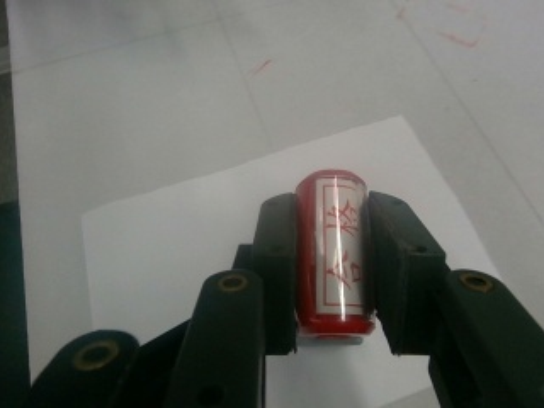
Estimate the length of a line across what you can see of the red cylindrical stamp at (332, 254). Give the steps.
True span ≈ 4.3 cm
Edge pixels: (328, 170), (336, 335)
Apparent span = √((336 − 328)² + (335 − 170)²) = 165 px
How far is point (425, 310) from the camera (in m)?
0.075
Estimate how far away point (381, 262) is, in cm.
8.6
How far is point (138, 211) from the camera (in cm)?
14.9
